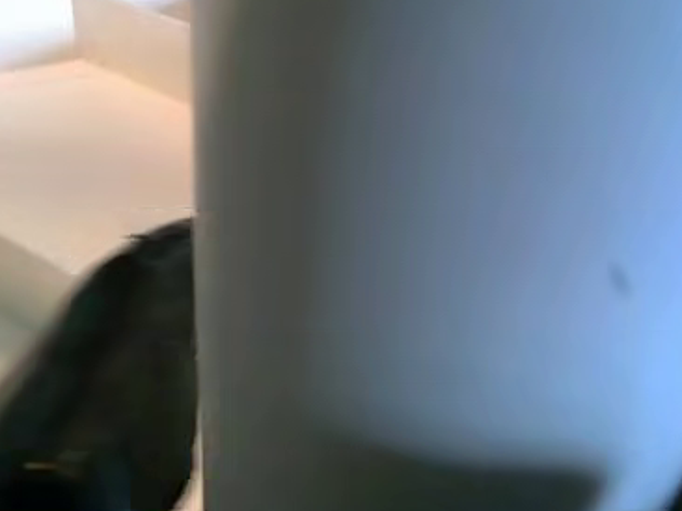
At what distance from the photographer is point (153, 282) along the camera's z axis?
0.07 metres

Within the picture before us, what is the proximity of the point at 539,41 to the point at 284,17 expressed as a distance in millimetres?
16

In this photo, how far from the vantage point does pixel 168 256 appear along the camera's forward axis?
0.08 meters

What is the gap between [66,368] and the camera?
6.6 cm

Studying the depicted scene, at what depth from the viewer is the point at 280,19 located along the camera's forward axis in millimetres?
48

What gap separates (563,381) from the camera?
0.05 m

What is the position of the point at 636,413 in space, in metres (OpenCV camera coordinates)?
(0.021, 0.011, 0.055)

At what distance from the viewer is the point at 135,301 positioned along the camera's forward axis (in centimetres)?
7.3

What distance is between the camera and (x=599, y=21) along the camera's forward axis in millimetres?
42

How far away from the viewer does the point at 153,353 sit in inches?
2.75

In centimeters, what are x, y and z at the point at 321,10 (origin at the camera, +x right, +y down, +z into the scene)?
(-0.1, -1.5, 4.6)

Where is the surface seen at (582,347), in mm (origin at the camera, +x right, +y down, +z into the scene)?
(17, 6, 52)

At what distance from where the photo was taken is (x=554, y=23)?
0.04 m
